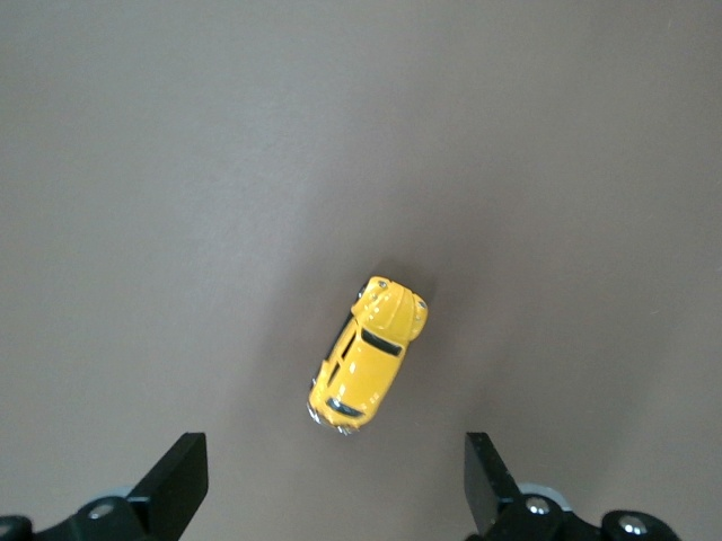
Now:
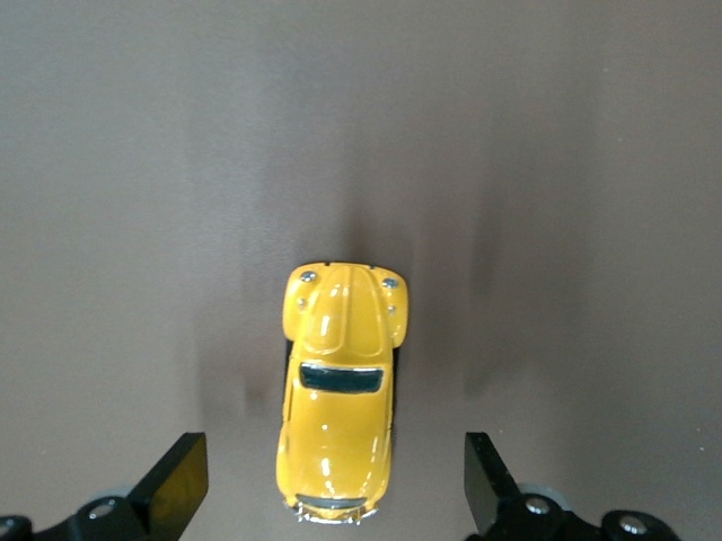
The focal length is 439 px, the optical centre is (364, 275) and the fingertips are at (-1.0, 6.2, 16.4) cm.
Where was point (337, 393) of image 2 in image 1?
[377, 349]
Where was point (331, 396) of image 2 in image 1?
[373, 349]
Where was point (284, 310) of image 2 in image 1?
[362, 296]
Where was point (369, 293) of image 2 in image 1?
[410, 306]
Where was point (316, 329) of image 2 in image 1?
[376, 313]
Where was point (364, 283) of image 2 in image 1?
[409, 300]
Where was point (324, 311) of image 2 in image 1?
[384, 306]
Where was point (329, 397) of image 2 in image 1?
[372, 350]
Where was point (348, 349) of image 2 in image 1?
[389, 330]
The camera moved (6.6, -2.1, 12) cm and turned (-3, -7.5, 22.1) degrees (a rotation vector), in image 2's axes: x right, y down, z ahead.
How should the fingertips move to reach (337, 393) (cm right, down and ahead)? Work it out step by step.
Same point in image 1: (377, 349)
Lens distortion: small
Corrected for the turn = (377, 349) rotated by (3, 7.5, -22.1) degrees = (456, 306)
Parallax in x = 456 - 337 = 119 px
Pixels from centre = 456 - 364 = 92 px
Depth = (focal length × move right - pixels from centre × move ahead) / parallax = (439 × 6.6 - 92 × 12) / 119 = (2897.4 - 1104) / 119 = 1793.4 / 119 = 15.1 cm
Right of the camera = (x - centre x) × depth / focal length = (337 - 364) × 15.1 / 439 = -0.9 cm
Down from the camera = (y - centre y) × depth / focal length = (393 - 275) × 15.1 / 439 = 4.1 cm
From the fingertips = (right, down, depth) - fingertips = (-0.9, 4.1, 15.1) - (-1.0, 6.2, 16.4) = (0.1, -2.1, -1.3) cm
Is that point where the fingertips would close? no
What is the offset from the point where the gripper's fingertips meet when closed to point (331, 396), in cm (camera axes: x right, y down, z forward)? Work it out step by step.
Same point in image 1: (373, 349)
Lens distortion: small
Corrected for the turn = (373, 349) rotated by (3, 7.5, -22.1) degrees = (452, 307)
Parallax in x = 452 - 331 = 121 px
Pixels from centre = 452 - 364 = 88 px
Depth = (focal length × move right - pixels from centre × move ahead) / parallax = (439 × 6.6 - 88 × 12) / 121 = (2897.4 - 1056) / 121 = 1841.4 / 121 = 15.2 cm
Right of the camera = (x - centre x) × depth / focal length = (331 - 364) × 15.2 / 439 = -1.1 cm
Down from the camera = (y - centre y) × depth / focal length = (396 - 275) × 15.2 / 439 = 4.2 cm
From the fingertips = (right, down, depth) - fingertips = (-1.1, 4.2, 15.2) - (-1.0, 6.2, 16.4) = (-0.1, -2.0, -1.2) cm
Is that point where the fingertips would close? no
